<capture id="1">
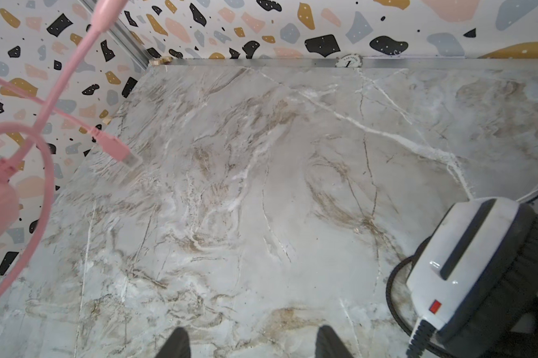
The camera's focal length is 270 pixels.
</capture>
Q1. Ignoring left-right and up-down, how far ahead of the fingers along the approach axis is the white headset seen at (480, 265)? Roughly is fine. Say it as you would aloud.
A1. five centimetres

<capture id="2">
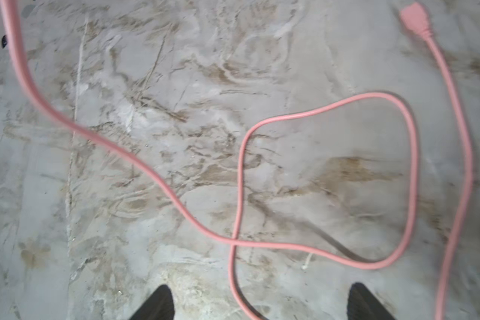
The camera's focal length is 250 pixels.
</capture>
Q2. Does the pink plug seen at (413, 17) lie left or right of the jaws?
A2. right

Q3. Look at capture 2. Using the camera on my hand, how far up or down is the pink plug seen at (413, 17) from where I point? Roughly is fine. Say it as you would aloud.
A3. up nine centimetres

